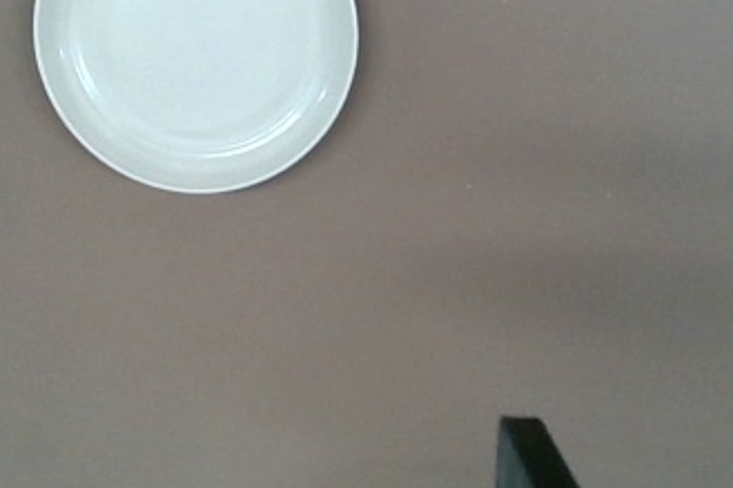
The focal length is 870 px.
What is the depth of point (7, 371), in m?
0.610
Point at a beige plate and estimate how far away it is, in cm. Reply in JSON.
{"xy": [194, 34], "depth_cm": 54.9}
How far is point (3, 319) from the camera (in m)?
0.601
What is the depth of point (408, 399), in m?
0.606
